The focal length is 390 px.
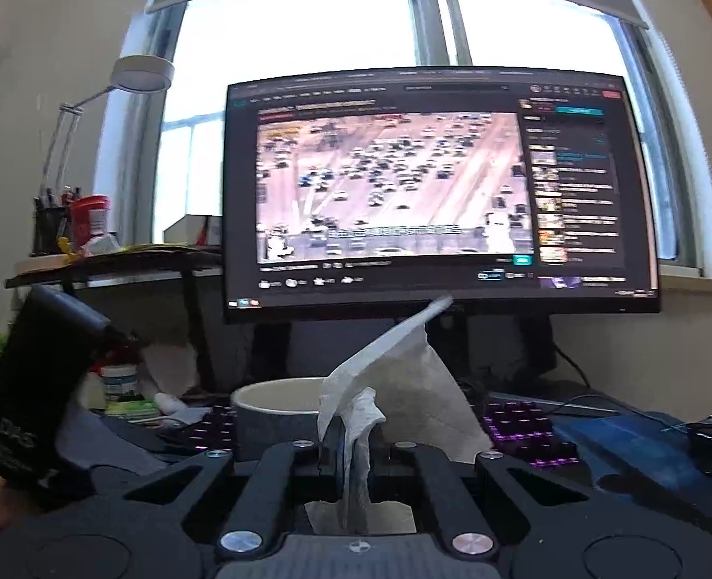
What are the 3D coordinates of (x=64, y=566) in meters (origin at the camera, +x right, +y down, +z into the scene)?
(-0.047, 0.041, 0.037)

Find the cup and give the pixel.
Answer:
[276,410]

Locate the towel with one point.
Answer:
[397, 384]

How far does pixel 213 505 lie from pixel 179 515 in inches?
0.43

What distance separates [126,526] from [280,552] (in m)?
0.028

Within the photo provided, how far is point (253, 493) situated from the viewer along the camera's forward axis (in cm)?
6.6

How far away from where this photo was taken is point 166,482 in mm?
67

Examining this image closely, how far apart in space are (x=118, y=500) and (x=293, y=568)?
3.8cm

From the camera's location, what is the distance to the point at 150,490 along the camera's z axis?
0.064m

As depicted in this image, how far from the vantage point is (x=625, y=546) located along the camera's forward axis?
0.142ft

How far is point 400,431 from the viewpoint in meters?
0.125

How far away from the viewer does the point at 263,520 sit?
0.186 feet

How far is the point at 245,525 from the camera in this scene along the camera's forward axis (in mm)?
55

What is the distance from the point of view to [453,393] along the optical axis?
0.131 metres

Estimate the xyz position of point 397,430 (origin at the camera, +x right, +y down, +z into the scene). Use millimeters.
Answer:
(14, 47, 125)
